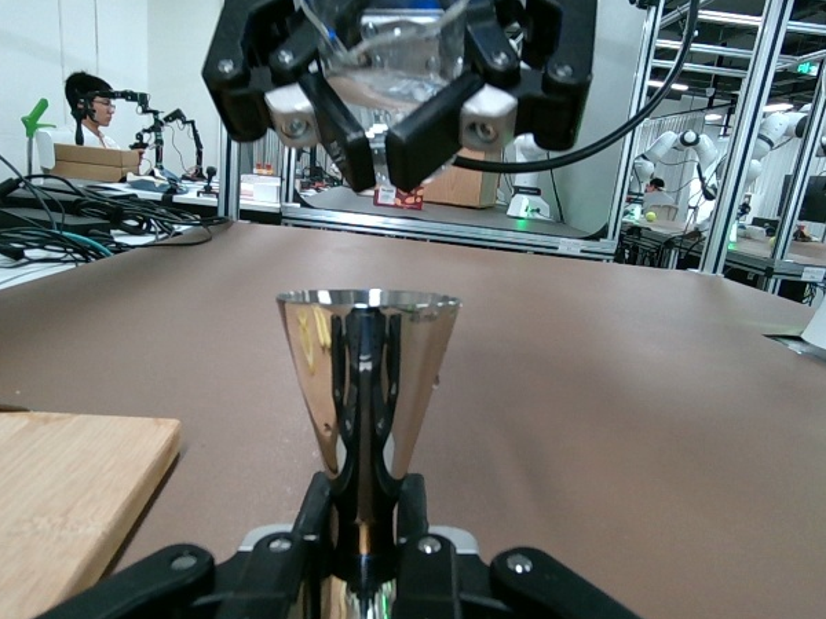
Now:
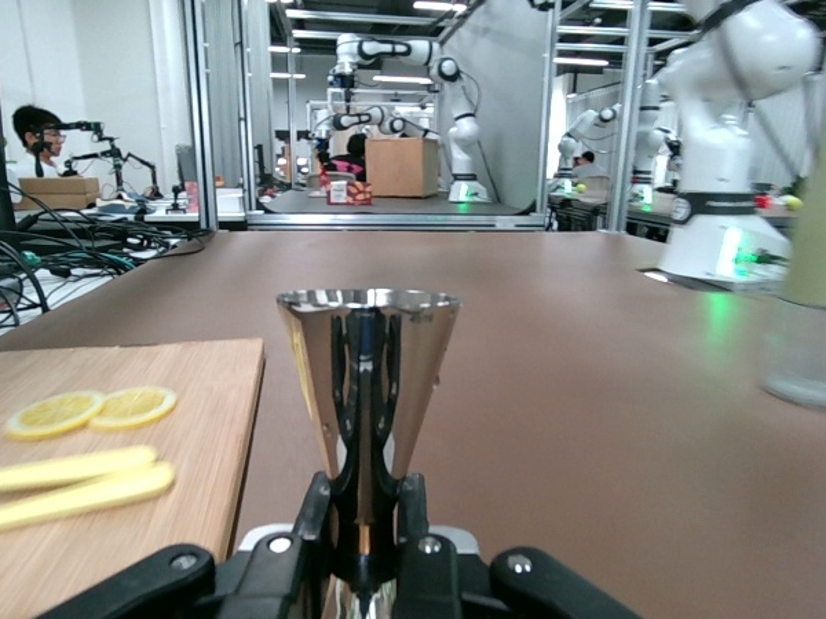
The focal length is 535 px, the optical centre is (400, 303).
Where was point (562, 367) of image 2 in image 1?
[722, 558]
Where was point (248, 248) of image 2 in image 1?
[266, 244]
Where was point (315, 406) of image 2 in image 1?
moved
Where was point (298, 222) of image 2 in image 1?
[336, 220]
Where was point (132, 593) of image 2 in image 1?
on the gripper
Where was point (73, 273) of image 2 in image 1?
[27, 254]
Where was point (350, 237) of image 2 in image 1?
[389, 244]
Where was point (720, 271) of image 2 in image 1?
out of view
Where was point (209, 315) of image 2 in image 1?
[149, 345]
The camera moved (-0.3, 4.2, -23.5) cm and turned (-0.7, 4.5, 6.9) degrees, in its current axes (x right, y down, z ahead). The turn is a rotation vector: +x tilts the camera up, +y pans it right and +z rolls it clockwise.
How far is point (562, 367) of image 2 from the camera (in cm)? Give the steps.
Same point in image 1: (722, 558)
Lens distortion: small
Corrected for the turn = (722, 558) rotated by (0.7, -4.5, -6.9) degrees = (692, 503)
Parallax in y = 503 - 367 = 136 px
Pixels from centre = 503 - 303 = 200 px
Depth = (focal length * move down - pixels from centre * move ahead) / parallax = (535 * 4.2 - 200 * (-23.5)) / 136 = (2247 - (-4700)) / 136 = 6947 / 136 = 51.1 cm
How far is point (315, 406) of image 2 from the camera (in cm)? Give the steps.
Same point in image 1: it moved, so can't triangulate
Depth by eye ~ 12.1 cm
